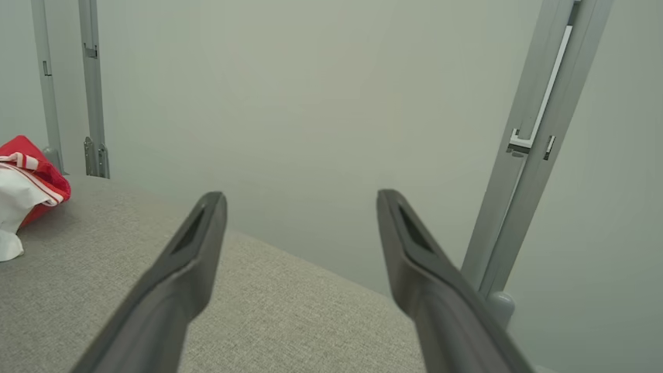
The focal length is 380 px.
- point <608, 288> z-depth: 55.5 centimeters
- point <513, 223> ↔ point <321, 257> distance: 32.7 centimeters
- less depth (point <175, 210> vs point <641, 335>): point <175, 210>
- point <200, 283> distance to camera: 8.4 centimeters
- further back: point <321, 257> or point <513, 223>: point <321, 257>
- point <393, 59> camera range: 58.0 centimeters
